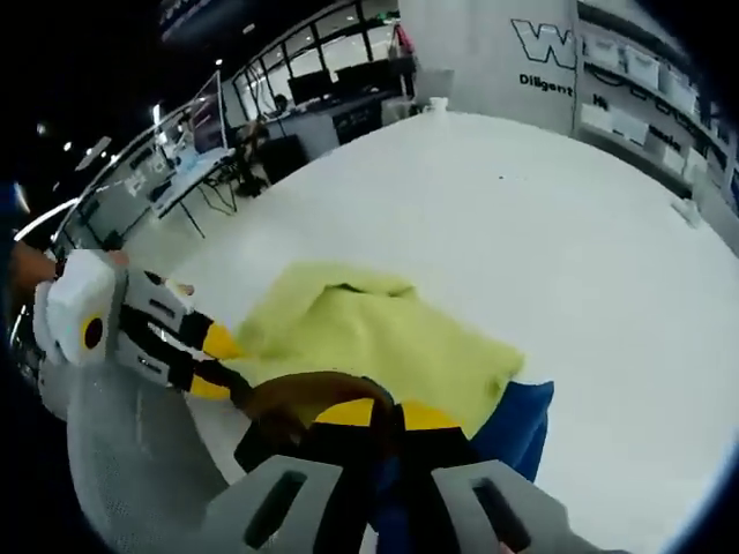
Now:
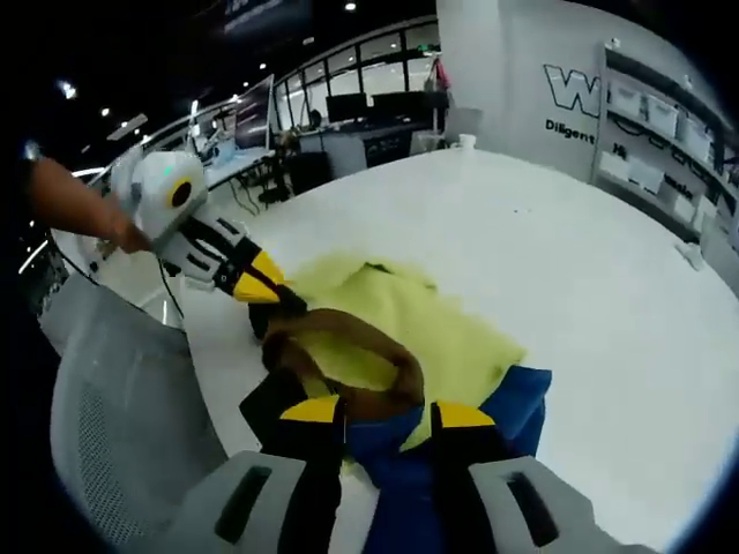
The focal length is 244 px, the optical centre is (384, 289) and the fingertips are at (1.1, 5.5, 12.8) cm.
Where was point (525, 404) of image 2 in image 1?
[527, 423]
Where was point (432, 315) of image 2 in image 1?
[413, 331]
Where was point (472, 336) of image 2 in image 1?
[462, 350]
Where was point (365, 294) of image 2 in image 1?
[334, 320]
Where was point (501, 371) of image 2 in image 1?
[499, 387]
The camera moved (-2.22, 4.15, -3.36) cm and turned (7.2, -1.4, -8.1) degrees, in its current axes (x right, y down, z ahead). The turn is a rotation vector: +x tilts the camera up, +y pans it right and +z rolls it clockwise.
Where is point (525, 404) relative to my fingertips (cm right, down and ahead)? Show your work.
Same point in image 1: (527, 423)
Lens distortion: too large to triangulate
Estimated depth ≈ 14.7 cm
Right of the camera ≈ 10.7 cm
Down from the camera ≈ 8.7 cm
Offset = (right, down, depth) - fingertips = (10.7, 8.7, 14.7) - (1.1, 5.5, 12.8) = (9.6, 3.2, 1.9) cm
If I closed now, would that point be between the fingertips? no
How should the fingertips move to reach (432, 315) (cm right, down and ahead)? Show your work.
Same point in image 1: (413, 331)
Lens distortion: small
Without the rotation = (413, 331) rotated by (-7.2, 1.4, 8.1) degrees = (411, 368)
Disparity in y = 368 - 315 = 53 px
Pixels from centre = 368 - 289 = 79 px
Depth = (focal length * move down - pixels from centre * move ahead) / disparity = (244 * 4.15 - 79 * (-3.36)) / 53 = (1012.6 - (-265.44)) / 53 = 1278.04 / 53 = 24.1 cm
Right of the camera ≈ 4.9 cm
Down from the camera ≈ 2.7 cm
Offset = (right, down, depth) - fingertips = (4.9, 2.7, 24.1) - (1.1, 5.5, 12.8) = (3.8, -2.8, 11.3) cm
If I closed now, would that point be between the fingertips? no
